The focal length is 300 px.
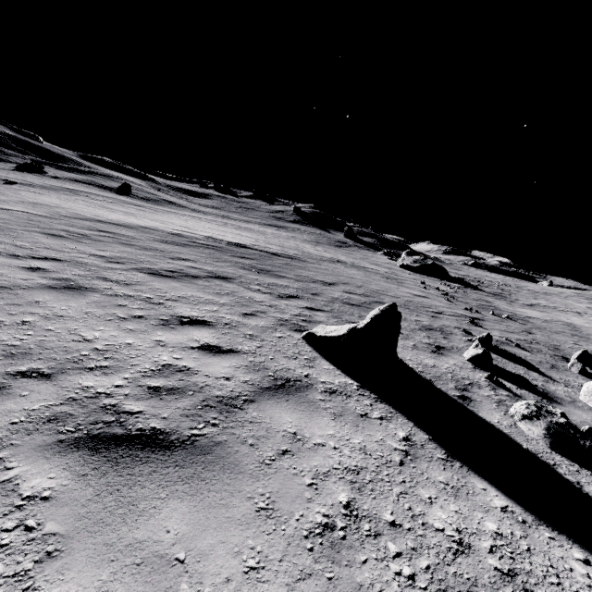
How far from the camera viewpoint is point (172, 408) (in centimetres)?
274

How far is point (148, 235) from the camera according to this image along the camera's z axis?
13320mm

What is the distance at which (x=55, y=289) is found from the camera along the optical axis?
4840mm

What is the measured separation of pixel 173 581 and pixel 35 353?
106 inches

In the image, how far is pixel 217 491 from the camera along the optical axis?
2.04m

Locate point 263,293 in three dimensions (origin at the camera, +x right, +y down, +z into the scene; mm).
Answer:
(-913, -64, 8227)

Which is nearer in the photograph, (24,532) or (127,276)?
(24,532)

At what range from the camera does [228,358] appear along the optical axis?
3996 millimetres

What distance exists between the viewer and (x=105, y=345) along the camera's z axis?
11.6 ft

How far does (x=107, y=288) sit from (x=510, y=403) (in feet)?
24.4

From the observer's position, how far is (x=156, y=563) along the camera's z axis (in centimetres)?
154

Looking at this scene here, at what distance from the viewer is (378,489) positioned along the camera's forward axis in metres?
2.43

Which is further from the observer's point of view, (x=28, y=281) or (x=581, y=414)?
(x=581, y=414)

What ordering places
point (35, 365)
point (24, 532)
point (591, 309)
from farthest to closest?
point (591, 309), point (35, 365), point (24, 532)

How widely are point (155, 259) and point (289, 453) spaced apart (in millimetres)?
8138

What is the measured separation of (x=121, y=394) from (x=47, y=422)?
575 mm

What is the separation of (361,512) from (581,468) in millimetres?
3315

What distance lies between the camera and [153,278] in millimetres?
6945

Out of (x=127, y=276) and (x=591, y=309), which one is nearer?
(x=127, y=276)

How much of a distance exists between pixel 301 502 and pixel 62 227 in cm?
1229

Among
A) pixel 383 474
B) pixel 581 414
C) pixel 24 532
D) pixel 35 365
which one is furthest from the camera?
pixel 581 414

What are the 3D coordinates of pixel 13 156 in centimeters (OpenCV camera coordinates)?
(-4037, -1989, 4228)

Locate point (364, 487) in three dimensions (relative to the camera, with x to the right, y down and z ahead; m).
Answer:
(0.56, 1.56, 2.41)
